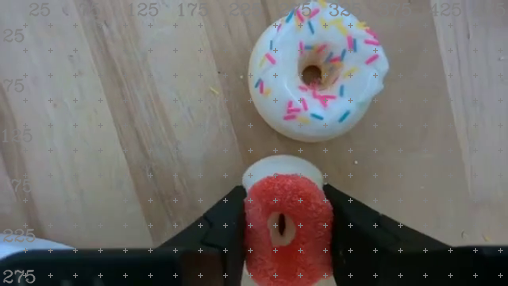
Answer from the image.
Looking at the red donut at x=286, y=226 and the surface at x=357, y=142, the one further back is the surface at x=357, y=142.
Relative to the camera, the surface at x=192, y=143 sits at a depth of 4.5 in.
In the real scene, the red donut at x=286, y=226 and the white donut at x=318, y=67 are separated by 2.4 in, point to point.
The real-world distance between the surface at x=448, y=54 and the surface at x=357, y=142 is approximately 2.3 in.
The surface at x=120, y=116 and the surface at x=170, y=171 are 1.3 in apart.
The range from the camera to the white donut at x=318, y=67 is 4.0 in.
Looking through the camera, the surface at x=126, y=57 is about 4.3 in away.
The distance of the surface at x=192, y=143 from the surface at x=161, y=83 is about 1.1 in.
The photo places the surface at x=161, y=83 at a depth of 4.3 in.
